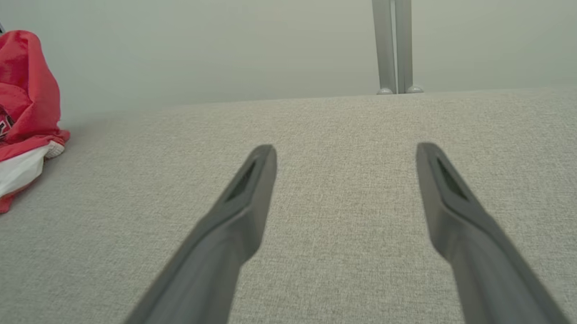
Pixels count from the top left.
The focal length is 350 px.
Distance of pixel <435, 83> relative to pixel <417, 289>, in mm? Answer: approximately 597 millimeters
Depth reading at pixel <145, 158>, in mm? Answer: approximately 441 millimeters
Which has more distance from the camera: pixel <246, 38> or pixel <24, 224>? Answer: pixel <246, 38>
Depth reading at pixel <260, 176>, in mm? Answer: approximately 96 millimeters
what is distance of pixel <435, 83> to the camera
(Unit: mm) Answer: approximately 718 millimeters
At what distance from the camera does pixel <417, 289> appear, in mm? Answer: approximately 230 millimeters
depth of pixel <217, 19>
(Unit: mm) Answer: approximately 776 millimeters
